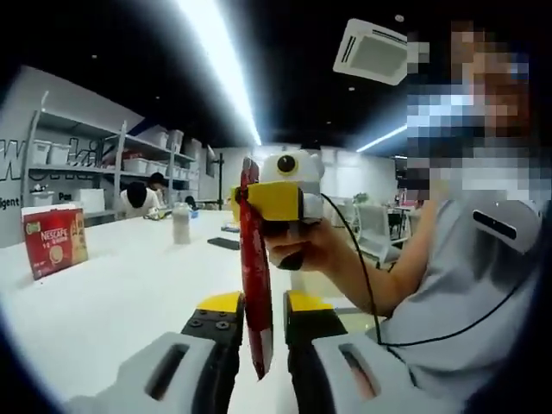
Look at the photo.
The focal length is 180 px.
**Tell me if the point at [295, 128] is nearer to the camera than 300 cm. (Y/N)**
N

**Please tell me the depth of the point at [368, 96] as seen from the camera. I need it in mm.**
2193 mm

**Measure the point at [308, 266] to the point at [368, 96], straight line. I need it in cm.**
313 cm

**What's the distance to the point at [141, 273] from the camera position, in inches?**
14 in

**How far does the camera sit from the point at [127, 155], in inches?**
97 in

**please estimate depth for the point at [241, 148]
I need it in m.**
5.23 m

